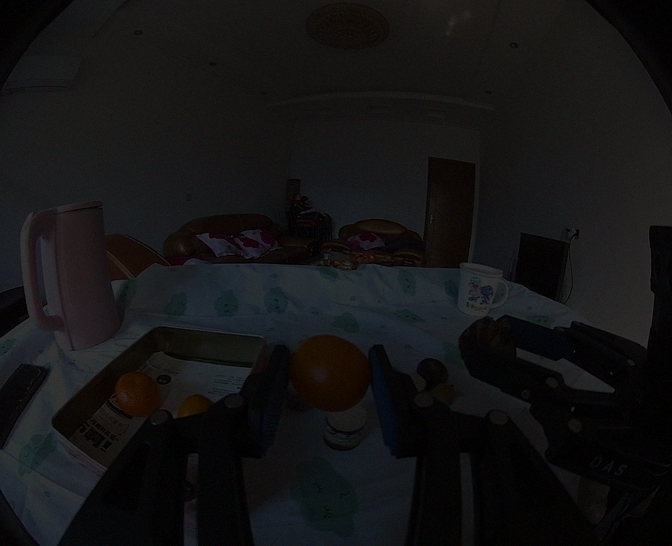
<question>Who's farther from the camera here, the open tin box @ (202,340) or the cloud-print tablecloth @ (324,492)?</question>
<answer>The open tin box.</answer>
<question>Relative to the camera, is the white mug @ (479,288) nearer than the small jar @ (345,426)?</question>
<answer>No.</answer>
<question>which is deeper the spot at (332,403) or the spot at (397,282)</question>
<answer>The spot at (397,282).</answer>
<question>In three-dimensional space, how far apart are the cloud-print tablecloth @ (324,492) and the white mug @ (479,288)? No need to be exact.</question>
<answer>Roughly 46 cm.</answer>
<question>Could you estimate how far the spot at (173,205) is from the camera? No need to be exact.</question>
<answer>Roughly 237 cm.</answer>
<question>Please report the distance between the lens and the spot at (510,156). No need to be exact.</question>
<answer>Roughly 233 cm.</answer>
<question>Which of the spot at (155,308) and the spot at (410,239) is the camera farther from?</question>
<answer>The spot at (410,239).</answer>
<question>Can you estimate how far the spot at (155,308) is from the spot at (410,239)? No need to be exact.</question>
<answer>Roughly 380 cm.</answer>
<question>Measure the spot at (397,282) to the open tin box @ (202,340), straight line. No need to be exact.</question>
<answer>Roughly 41 cm.</answer>
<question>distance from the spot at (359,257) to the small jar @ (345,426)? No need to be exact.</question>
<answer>Roughly 233 cm.</answer>
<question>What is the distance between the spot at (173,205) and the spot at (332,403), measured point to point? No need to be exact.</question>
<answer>Roughly 300 cm.</answer>
